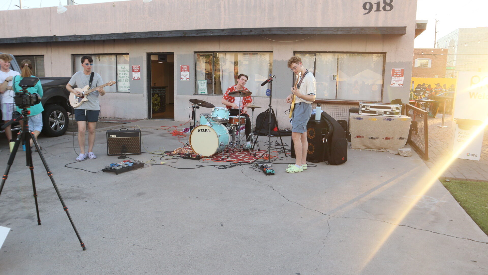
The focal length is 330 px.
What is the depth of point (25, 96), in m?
3.068
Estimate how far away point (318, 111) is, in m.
6.395
